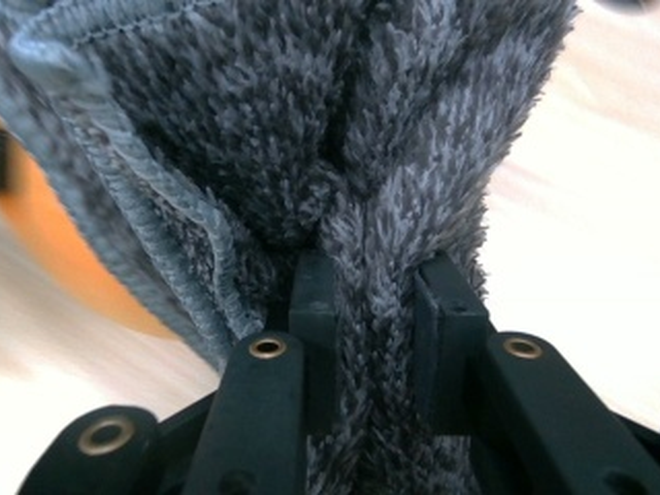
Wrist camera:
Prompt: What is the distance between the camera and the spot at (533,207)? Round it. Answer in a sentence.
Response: The spot at (533,207) lies at roughly 21 centimeters from the camera.

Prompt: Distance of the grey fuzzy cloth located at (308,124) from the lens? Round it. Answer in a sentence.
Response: The z-distance from the camera to the grey fuzzy cloth located at (308,124) is 8 centimeters.

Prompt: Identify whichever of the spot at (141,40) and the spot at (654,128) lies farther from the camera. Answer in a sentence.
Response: Of the spot at (141,40) and the spot at (654,128), the one farther from the camera is the spot at (654,128).

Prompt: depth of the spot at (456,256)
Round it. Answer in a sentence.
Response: Looking through the camera, the spot at (456,256) is about 10 centimeters away.

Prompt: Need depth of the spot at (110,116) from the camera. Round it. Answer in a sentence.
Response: Judging by eye, the spot at (110,116) is 7 centimeters from the camera.

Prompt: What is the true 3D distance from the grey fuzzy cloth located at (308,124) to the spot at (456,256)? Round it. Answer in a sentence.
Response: The distance separating the grey fuzzy cloth located at (308,124) and the spot at (456,256) is roughly 5 centimeters.

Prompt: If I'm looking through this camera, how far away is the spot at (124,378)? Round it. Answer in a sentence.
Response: From the lens, the spot at (124,378) is about 18 centimeters away.

